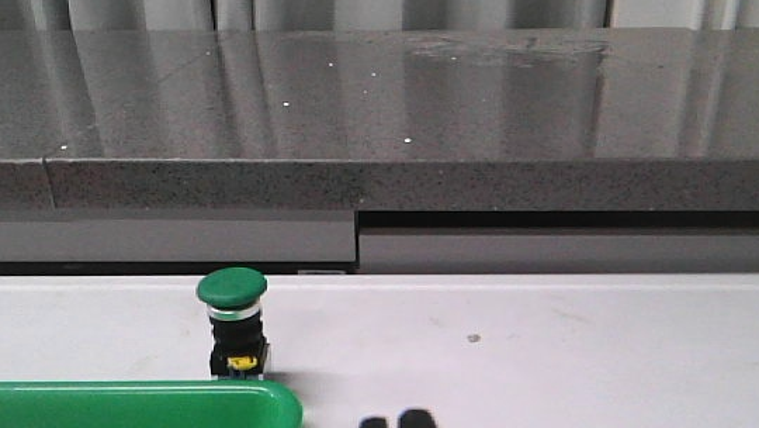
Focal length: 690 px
Hey, how wide's the green button at pixel x=232, y=286? No need to be exact. About 0.04 m
